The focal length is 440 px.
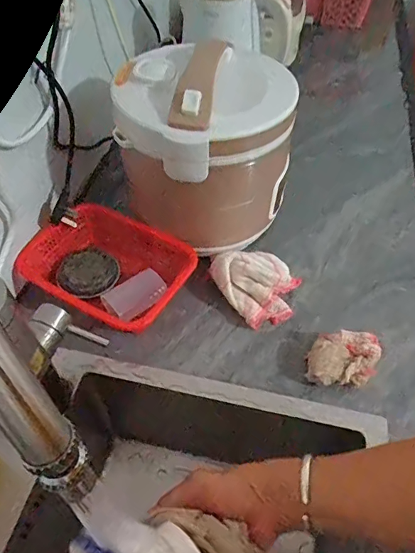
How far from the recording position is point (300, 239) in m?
0.634

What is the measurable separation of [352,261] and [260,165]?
0.208 metres

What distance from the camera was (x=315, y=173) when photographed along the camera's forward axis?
2.200ft

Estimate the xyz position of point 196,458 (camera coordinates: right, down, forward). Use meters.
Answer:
(-0.016, 0.268, 0.642)

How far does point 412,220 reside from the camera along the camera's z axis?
67.4 cm

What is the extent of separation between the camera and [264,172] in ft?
1.816

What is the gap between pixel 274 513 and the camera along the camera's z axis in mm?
373

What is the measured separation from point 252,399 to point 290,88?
1.235 ft

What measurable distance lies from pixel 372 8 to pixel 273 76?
26.80 inches

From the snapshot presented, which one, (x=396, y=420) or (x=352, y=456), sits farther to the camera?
(x=396, y=420)

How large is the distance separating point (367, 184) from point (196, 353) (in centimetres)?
37.9

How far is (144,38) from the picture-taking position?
2.542 feet

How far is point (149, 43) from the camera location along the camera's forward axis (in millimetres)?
789

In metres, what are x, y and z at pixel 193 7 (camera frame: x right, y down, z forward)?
(-0.022, -0.419, 0.678)

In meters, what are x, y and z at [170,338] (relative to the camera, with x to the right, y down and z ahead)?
(-0.047, 0.079, 0.555)

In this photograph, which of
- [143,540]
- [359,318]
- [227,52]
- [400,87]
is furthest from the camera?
[400,87]

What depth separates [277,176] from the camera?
56.5 centimetres

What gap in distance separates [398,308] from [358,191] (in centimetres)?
19.2

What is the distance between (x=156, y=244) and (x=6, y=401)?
0.434 meters

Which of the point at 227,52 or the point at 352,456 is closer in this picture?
the point at 352,456

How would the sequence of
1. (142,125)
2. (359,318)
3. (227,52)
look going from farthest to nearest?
1. (359,318)
2. (227,52)
3. (142,125)

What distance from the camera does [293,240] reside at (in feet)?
2.062
